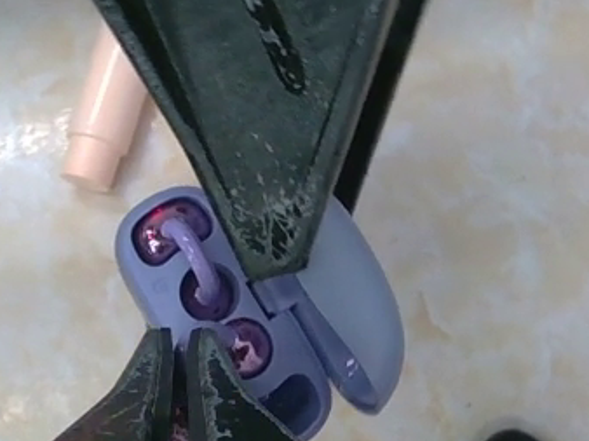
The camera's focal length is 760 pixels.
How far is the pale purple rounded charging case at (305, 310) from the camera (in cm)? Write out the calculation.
Real span: about 6.3 cm
Edge pixels: (154, 196), (396, 379)
Span in pixels = sqrt((396 - 154)^2 + (379 - 196)^2) = 303 px
Distance = focal length * real span / span in pixels = 760 * 6.3 / 303 = 15.8 cm
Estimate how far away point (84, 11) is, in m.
0.406
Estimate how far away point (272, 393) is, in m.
0.162
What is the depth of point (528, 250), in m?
0.370
